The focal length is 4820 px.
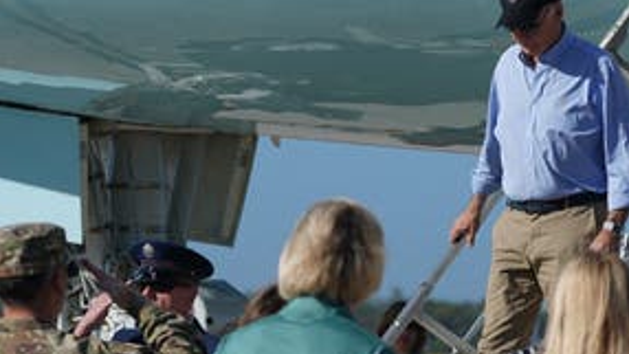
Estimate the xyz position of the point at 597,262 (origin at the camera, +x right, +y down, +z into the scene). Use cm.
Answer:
(54, 16, 916)

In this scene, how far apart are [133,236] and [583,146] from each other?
8121 millimetres

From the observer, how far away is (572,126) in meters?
13.3

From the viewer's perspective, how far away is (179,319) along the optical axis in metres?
10.9

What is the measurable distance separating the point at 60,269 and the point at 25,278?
0.16 m

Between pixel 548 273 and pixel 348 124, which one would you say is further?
pixel 348 124

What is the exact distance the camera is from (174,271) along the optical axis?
1403 centimetres

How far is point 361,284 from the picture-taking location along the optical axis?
9.42m

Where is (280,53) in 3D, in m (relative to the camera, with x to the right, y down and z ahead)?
(-0.14, -0.49, 19.33)

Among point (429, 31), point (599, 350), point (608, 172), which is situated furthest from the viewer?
point (429, 31)

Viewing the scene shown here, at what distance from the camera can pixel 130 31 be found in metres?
19.4

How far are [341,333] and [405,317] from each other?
5.21 metres

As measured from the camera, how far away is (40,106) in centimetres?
2079

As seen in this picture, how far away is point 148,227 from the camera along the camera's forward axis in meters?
21.3

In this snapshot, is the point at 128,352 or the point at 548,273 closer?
the point at 128,352

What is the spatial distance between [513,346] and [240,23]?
5.88 metres

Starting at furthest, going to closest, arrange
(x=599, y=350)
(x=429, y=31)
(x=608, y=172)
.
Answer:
(x=429, y=31) > (x=608, y=172) > (x=599, y=350)

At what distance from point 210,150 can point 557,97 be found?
894 cm

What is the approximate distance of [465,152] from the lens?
76.5 ft

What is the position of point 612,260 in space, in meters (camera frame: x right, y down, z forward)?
(0.57, 0.16, 9.19)

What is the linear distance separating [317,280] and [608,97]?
3914 millimetres

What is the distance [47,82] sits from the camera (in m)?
20.3

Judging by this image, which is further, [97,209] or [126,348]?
[97,209]
